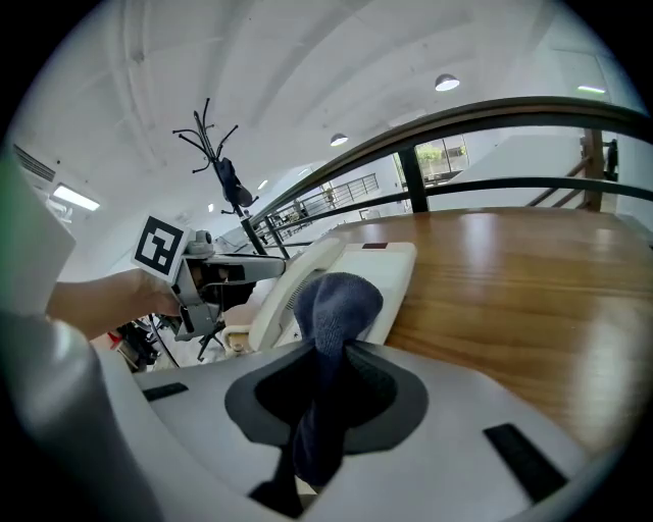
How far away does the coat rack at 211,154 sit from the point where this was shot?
Approximately 67.9 centimetres.
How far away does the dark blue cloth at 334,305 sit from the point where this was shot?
Approximately 10.1 centimetres.
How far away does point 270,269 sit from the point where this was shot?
Approximately 20.9 centimetres.
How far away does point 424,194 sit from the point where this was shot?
Approximately 47.4 centimetres.
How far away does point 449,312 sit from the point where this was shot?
Approximately 15.0 centimetres.
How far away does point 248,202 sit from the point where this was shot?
Approximately 88.2 centimetres.
